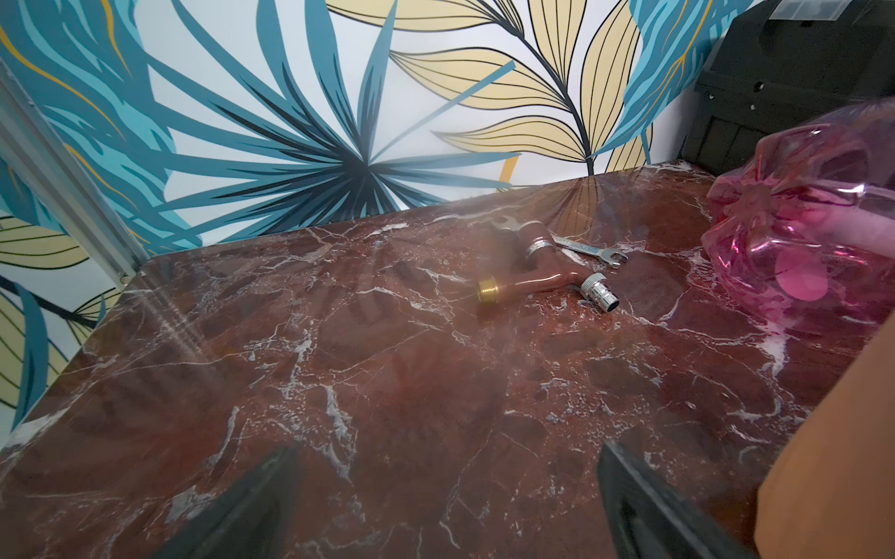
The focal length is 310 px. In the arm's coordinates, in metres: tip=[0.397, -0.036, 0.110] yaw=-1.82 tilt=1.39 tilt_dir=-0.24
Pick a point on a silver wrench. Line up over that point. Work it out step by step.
Silver wrench: at (586, 247)
Where the gripper would land: (454, 558)
Gap right in the picture ≈ 0.145 m
Gap up in the picture ≈ 0.240 m
Picture right, in the arm's axes = (cos(yaw), sin(yaw)) = (cos(-1.82), sin(-1.82)) = (-0.247, -0.969)
Picture up, in the arm's axes = (-sin(yaw), cos(yaw)) = (0.969, -0.247)
Move = gap right · picture right + gap up · picture up = 0.145 · (-0.247, -0.969) + 0.240 · (0.969, -0.247) = (0.197, -0.200) m
Goal = tip + move = (0.397, -0.036) + (0.197, -0.200) = (0.594, -0.236) m
Length of the move = √(0.197² + (-0.200)²) = 0.281 m
Lined up before moving (within 0.02 m)? 0.281 ≥ 0.02, so no
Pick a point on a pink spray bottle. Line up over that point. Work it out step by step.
Pink spray bottle: at (798, 232)
Where the gripper would land: (454, 558)
Gap right in the picture ≈ 0.227 m
Gap up in the picture ≈ 0.133 m
Picture right, in the arm's axes = (cos(yaw), sin(yaw)) = (cos(-1.82), sin(-1.82)) = (-0.247, -0.969)
Picture up, in the arm's axes = (-sin(yaw), cos(yaw)) = (0.969, -0.247)
Move = gap right · picture right + gap up · picture up = 0.227 · (-0.247, -0.969) + 0.133 · (0.969, -0.247) = (0.073, -0.253) m
Goal = tip + move = (0.397, -0.036) + (0.073, -0.253) = (0.470, -0.289) m
Length of the move = √(0.073² + (-0.253)²) = 0.263 m
Lined up before moving (within 0.02 m)? 0.263 ≥ 0.02, so no
